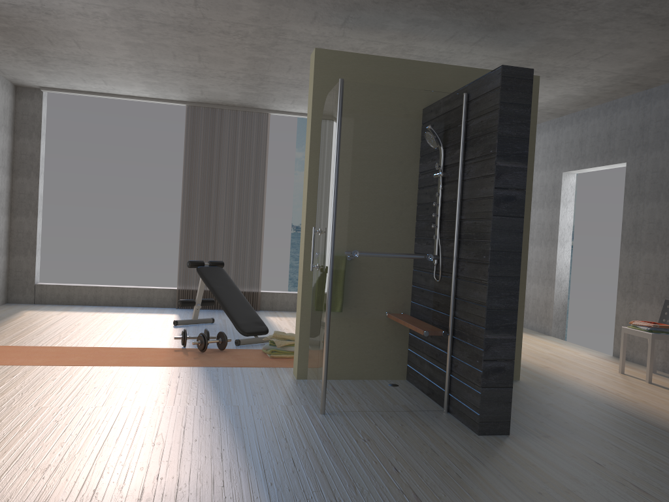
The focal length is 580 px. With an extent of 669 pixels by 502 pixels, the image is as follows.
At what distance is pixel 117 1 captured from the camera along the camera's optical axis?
4.33 metres

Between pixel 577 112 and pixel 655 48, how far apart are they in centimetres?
235

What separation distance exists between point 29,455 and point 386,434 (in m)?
1.83

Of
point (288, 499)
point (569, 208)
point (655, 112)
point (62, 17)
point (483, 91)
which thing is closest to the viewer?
point (288, 499)

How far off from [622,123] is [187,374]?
511 cm

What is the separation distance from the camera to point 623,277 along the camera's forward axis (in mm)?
6063

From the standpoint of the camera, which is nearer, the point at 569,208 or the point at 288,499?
the point at 288,499

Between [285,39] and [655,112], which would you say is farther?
[655,112]

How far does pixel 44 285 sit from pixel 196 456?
563cm

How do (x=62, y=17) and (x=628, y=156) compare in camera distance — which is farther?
(x=628, y=156)

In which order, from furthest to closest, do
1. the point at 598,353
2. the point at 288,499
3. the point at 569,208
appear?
1. the point at 569,208
2. the point at 598,353
3. the point at 288,499

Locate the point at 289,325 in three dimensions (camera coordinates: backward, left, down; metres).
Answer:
(-6.98, 0.55, 0.89)

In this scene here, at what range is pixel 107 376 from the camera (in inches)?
165

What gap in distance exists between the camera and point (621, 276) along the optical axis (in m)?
6.09

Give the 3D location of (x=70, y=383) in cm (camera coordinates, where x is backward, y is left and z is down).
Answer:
(-397, 181, 91)

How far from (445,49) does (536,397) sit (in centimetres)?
295

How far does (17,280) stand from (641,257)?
7339mm

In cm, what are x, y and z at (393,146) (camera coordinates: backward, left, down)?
(-363, -37, -66)

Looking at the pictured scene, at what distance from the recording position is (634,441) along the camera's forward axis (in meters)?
3.43

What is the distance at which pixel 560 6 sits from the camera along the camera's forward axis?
3.96m

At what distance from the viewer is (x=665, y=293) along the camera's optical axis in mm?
5501

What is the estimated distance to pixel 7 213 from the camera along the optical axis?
7275 millimetres

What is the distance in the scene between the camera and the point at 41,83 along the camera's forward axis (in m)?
7.14
